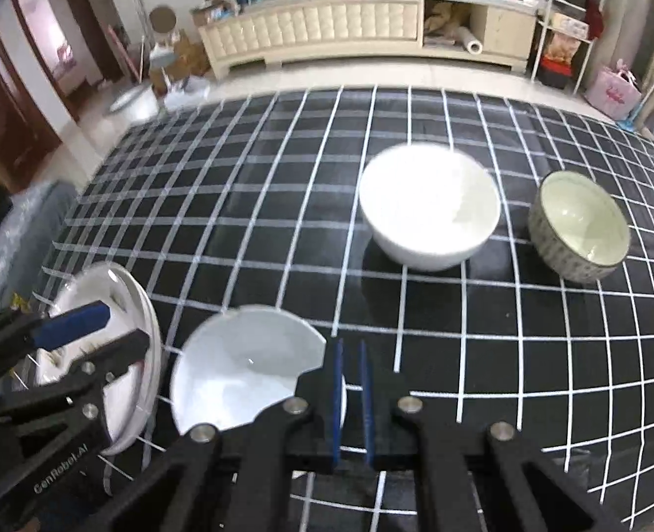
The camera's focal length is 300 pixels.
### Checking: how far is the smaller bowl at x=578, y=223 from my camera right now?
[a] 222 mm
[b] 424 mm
a

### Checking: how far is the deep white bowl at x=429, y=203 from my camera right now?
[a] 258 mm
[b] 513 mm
a

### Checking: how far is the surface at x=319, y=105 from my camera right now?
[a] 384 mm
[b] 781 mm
a

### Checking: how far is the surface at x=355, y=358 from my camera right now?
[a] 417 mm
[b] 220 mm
b

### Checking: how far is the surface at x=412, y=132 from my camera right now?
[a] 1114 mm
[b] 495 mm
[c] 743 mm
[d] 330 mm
d

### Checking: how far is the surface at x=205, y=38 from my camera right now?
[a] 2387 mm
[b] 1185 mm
b

